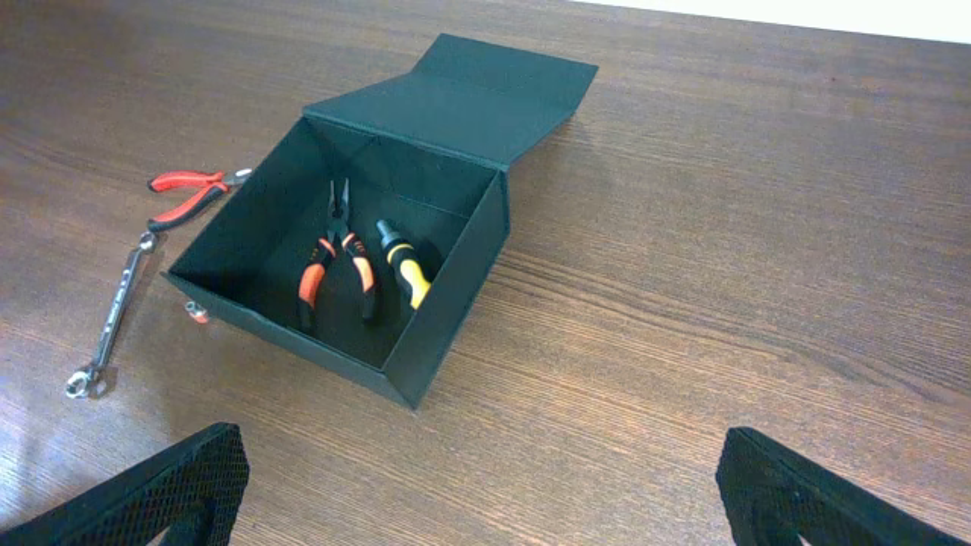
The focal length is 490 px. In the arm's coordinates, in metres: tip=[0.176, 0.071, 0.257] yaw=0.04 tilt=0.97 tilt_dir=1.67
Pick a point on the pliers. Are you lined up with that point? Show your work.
Pliers: at (339, 235)
Spot straight below the gripper: (518, 533)
Error right in the picture ≈ -0.157 m
Error up in the picture ≈ 0.240 m
Picture right, in the arm's axes = (cos(yaw), sin(yaw)) = (cos(0.04), sin(0.04)) = (0.999, 0.040)
Picture up, in the arm's axes = (-sin(yaw), cos(yaw)) = (-0.040, 0.999)
Move = error right × picture right + error up × picture up = -0.157 × (0.999, 0.040) + 0.240 × (-0.040, 0.999) = (-0.166, 0.233) m
Target = tip + move = (0.176, 0.071) + (-0.166, 0.233) = (0.010, 0.304) m
Distance to move = √((-0.166)² + 0.233²) = 0.286 m
Lined up (within 0.02 m)? 0.286 ≥ 0.02, so no
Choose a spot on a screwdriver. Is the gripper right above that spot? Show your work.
Screwdriver: at (399, 251)
Spot straight below the gripper: (518, 533)
Error right in the picture ≈ -0.093 m
Error up in the picture ≈ 0.210 m
Picture right, in the arm's axes = (cos(yaw), sin(yaw)) = (cos(0.04), sin(0.04)) = (0.999, 0.040)
Picture up, in the arm's axes = (-sin(yaw), cos(yaw)) = (-0.040, 0.999)
Move = error right × picture right + error up × picture up = -0.093 × (0.999, 0.040) + 0.210 × (-0.040, 0.999) = (-0.101, 0.206) m
Target = tip + move = (0.176, 0.071) + (-0.101, 0.206) = (0.075, 0.277) m
Distance to move = √((-0.101)² + 0.206²) = 0.229 m
Lined up (within 0.02 m)? 0.229 ≥ 0.02, so no
